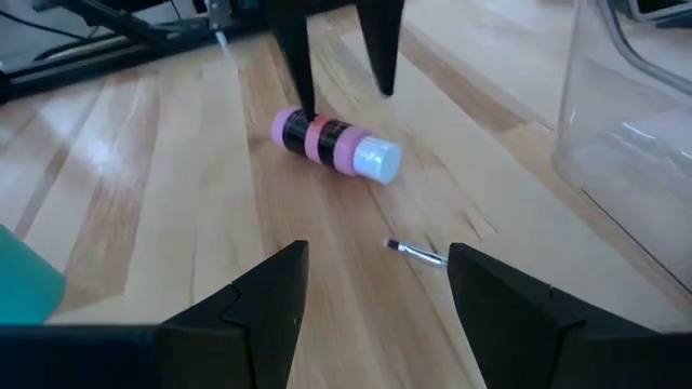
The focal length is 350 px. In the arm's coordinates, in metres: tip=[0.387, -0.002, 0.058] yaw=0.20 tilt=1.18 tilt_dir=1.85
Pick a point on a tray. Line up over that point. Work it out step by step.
Tray: at (634, 129)
Where the gripper would land: (399, 353)
Offset right in the image ≈ 0.171 m
Offset up in the image ≈ 0.134 m
Image right, in the arm's axes = (cos(yaw), sin(yaw)) = (cos(0.20), sin(0.20)) = (0.980, 0.199)
Image up, in the arm's axes = (-sin(yaw), cos(yaw)) = (-0.199, 0.980)
Move = offset right × image right + offset up × image up = 0.171 × (0.980, 0.199) + 0.134 × (-0.199, 0.980) = (0.141, 0.165) m
Goal = tip + move = (0.387, -0.002) + (0.141, 0.165) = (0.528, 0.163) m
Distance to move = √(0.141² + 0.165²) = 0.217 m
Lined up before the move (within 0.02 m)? 0.217 ≥ 0.02, so no
